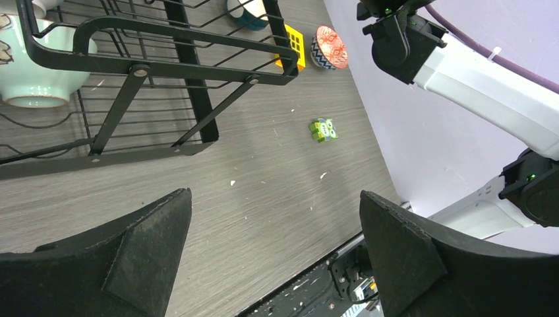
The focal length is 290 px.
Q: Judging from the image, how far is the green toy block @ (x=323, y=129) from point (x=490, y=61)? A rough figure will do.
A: approx. 367 millimeters
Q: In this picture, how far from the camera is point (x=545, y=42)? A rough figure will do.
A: approx. 568 millimeters
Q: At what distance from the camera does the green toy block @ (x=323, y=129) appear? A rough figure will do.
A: approx. 654 millimeters
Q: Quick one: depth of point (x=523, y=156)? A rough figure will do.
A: approx. 376 millimeters
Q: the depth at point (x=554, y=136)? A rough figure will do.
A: approx. 307 millimeters
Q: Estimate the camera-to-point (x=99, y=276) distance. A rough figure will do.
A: approx. 73 millimeters
